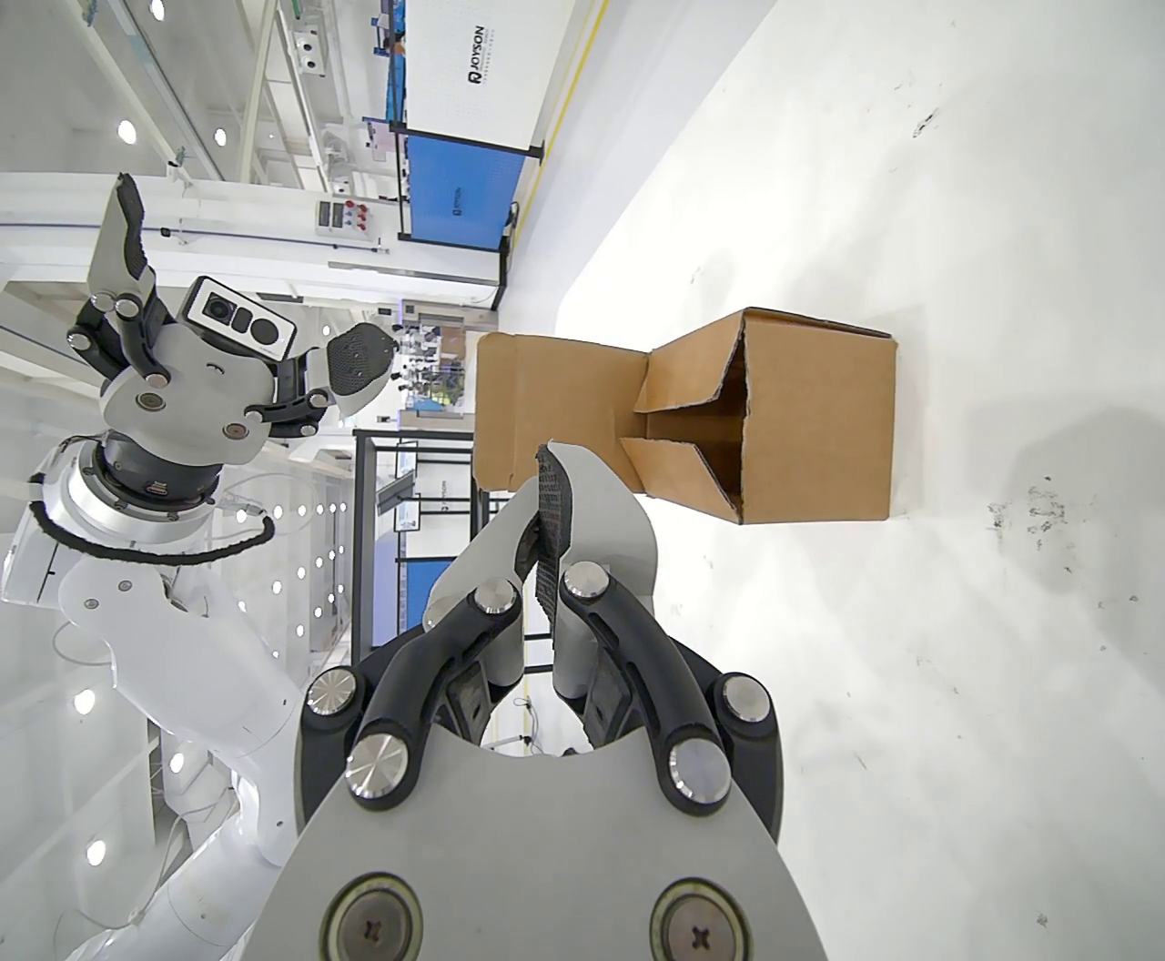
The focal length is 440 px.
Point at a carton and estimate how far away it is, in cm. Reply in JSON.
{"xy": [762, 415], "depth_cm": 17.1}
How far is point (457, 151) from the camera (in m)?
3.30
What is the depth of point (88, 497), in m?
0.23
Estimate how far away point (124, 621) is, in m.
0.27
